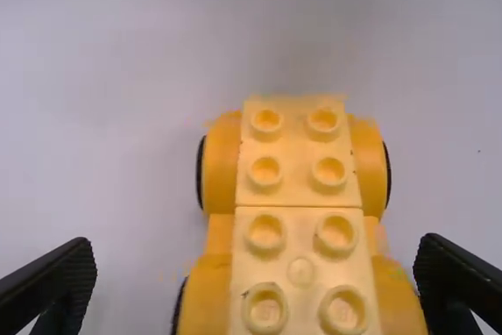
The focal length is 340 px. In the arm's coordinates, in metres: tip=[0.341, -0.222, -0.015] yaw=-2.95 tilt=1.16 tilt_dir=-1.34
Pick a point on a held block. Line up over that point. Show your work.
Held block: pixel (301, 271)
Going straight down, the gripper lands at: (256, 254)
Gap right in the image ≈ 0.011 m
Gap up in the image ≈ -0.010 m
Image right, in the arm's axes = (cos(yaw), sin(yaw)) = (cos(-2.95), sin(-2.95)) = (-0.982, -0.190)
Image up, in the arm's axes = (-sin(yaw), cos(yaw)) = (0.190, -0.982)
Move = gap right * image right + gap up * image up = 0.011 * (-0.982, -0.190) + (-0.010) * (0.190, -0.982) = (-0.013, 0.008) m
Goal = tip + move = (0.341, -0.222) + (-0.013, 0.008) = (0.328, -0.214) m
Distance to move = sqrt((-0.013)^2 + 0.008^2) = 0.015 m
Lined up already (within 0.02 m)? 0.015 < 0.02, so yes
